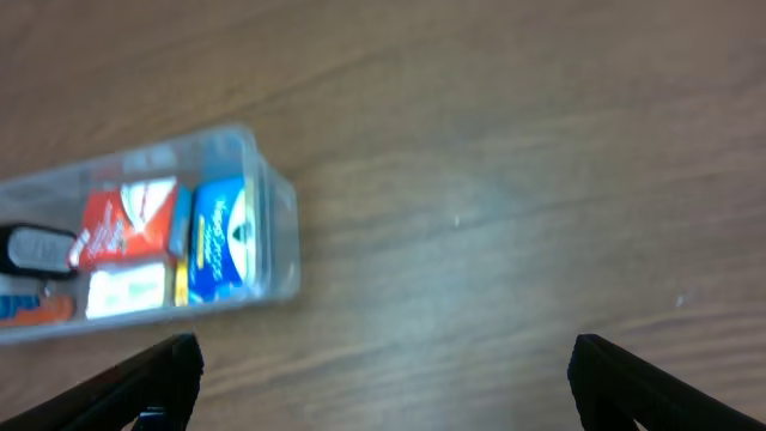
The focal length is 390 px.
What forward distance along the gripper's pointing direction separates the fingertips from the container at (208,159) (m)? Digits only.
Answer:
0.238
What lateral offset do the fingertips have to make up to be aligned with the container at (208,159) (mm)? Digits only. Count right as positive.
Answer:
-143
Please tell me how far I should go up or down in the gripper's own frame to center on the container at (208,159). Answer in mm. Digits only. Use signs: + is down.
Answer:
21
